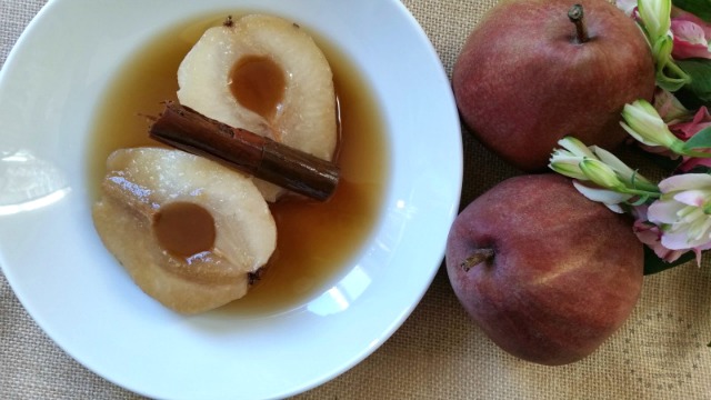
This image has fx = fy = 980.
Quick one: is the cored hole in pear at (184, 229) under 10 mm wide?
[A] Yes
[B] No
[B]
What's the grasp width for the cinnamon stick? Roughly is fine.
15 mm
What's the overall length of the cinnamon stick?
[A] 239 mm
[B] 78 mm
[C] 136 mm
[B]
